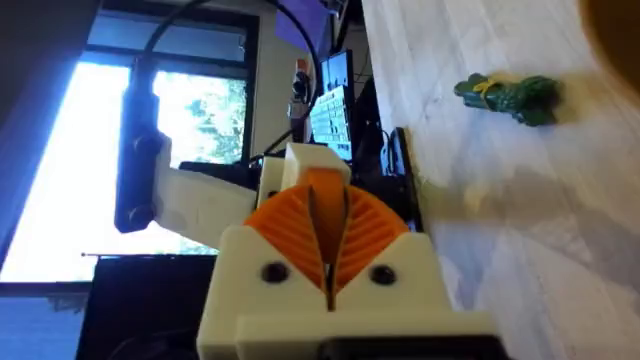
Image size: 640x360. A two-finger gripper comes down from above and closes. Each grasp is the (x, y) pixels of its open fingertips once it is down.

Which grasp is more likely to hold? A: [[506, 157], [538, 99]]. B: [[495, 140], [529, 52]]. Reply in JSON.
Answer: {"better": "B", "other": "finger_hits_object"}

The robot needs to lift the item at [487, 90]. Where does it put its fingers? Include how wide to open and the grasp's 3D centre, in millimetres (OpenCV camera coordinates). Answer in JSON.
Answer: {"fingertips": [[497, 126], [513, 67]], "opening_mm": 46, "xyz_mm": [143, -61, 290]}

